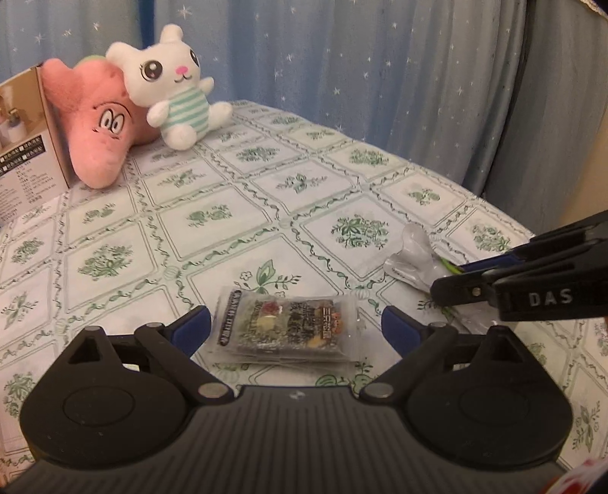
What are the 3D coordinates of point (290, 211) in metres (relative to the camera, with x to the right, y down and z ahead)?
(-0.007, -0.026, 0.252)

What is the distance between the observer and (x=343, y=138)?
1.227ft

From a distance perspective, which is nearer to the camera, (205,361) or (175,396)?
(175,396)

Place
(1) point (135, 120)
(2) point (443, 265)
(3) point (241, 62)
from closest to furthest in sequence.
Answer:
1. (2) point (443, 265)
2. (1) point (135, 120)
3. (3) point (241, 62)

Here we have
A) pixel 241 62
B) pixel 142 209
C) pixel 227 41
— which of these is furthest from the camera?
pixel 241 62

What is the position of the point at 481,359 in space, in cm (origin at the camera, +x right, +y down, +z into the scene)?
(5.4, 3.5, 6.6)

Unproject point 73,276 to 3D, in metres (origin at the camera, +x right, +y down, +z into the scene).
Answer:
(-0.186, 0.030, 0.181)

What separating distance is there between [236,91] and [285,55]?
0.513ft

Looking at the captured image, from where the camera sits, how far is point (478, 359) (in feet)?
0.215

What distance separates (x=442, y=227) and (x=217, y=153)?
277 mm

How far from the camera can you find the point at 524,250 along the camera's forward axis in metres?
0.148

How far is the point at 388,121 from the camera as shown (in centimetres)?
83.8

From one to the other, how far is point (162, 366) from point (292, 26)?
2.348 feet

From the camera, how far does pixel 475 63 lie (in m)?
0.682

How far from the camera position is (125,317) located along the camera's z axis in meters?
0.162

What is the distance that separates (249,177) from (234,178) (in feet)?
0.052

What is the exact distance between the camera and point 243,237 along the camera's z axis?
0.224 meters

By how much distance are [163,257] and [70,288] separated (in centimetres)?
8.8

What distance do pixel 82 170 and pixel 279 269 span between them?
0.874ft

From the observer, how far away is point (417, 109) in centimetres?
84.3

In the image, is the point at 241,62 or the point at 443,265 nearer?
the point at 443,265

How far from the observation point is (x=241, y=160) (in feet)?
1.067

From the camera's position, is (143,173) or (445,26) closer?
(143,173)
